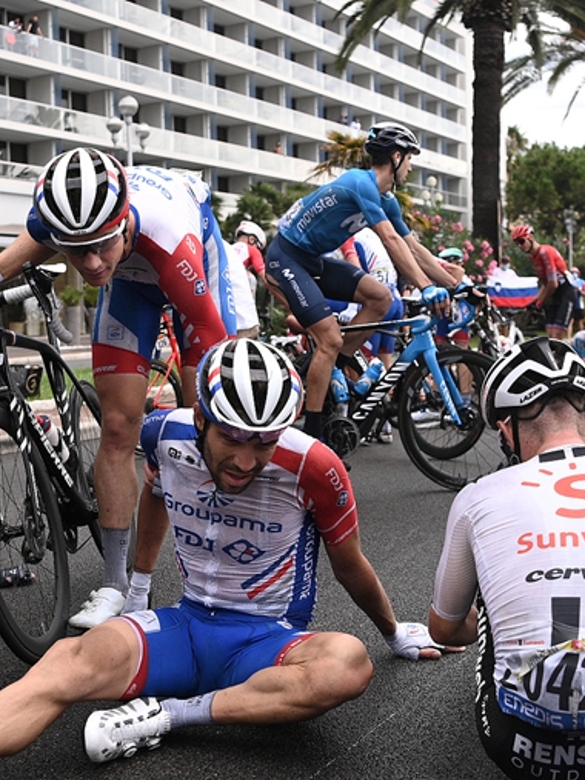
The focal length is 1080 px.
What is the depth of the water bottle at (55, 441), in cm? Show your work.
Edge pixels: (40, 413), (66, 462)
True size ≈ 24.6 cm
Apparent size = √((66 - 40)² + (462 - 413)²) = 55 px
Depth = focal length · true size / apparent size = 1080 · 24.6 / 55 = 483.1 cm
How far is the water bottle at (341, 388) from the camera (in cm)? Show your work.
Edge pixels: (340, 368), (340, 405)
True size ≈ 29.3 cm
Apparent size = 405 - 368 = 37 px
Depth = focal length · true size / apparent size = 1080 · 29.3 / 37 = 855.2 cm
